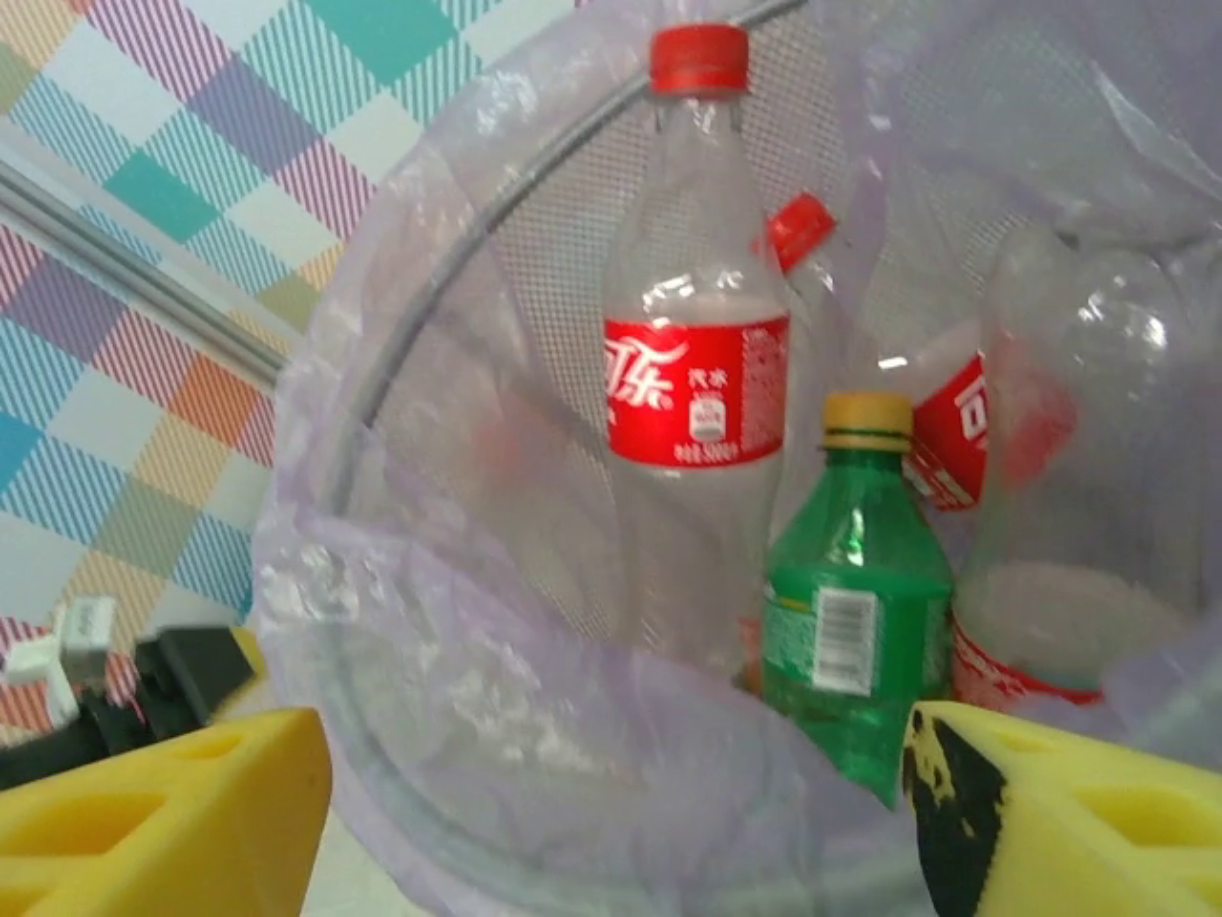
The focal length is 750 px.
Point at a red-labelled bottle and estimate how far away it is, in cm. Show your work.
Position in the image: (697, 363)
Edges: (606, 349), (785, 349)
Size in pixels = 785 − 606 = 179 px
Real size ≈ 5.7 cm
Distance = focal length × real size ÷ size in pixels = 750 × 5.7 ÷ 179 = 23.9 cm
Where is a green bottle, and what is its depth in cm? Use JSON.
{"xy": [850, 591], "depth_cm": 23.7}
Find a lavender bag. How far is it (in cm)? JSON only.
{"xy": [438, 652], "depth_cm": 17.1}
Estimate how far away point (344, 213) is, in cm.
73.2
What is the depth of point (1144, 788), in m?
0.069
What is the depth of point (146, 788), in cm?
7.1
